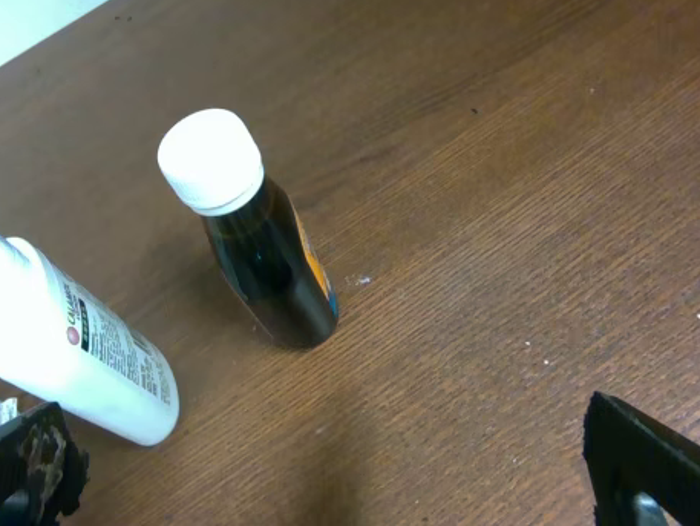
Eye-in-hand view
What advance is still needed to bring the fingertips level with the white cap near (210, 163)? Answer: Around 7.5 centimeters.
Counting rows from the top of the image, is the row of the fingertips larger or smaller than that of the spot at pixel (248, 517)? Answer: Smaller.
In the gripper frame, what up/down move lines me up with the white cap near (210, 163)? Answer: 3.2 centimeters up.
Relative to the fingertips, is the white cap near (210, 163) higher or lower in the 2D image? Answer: Higher.
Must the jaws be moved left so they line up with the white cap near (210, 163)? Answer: Yes.
